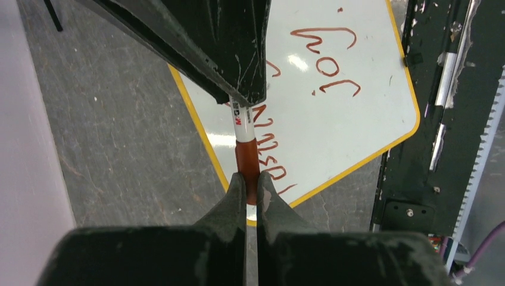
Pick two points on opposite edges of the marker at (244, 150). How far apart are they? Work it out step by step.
Actual size ≈ 1.1 cm
Opposite edges: (235, 151), (257, 149)
Size in the image = √((257 − 235)² + (151 − 149)²) = 22 px
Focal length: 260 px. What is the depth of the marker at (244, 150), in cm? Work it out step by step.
Depth = focal length × actual size ÷ size in the image = 260 × 1.1 ÷ 22 = 13.0 cm
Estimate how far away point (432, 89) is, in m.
0.355
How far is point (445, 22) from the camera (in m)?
0.327
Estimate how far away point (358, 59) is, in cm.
30.5
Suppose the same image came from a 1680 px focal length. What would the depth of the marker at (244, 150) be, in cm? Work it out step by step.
Depth = focal length × actual size ÷ size in the image = 1680 × 1.1 ÷ 22 = 84.0 cm
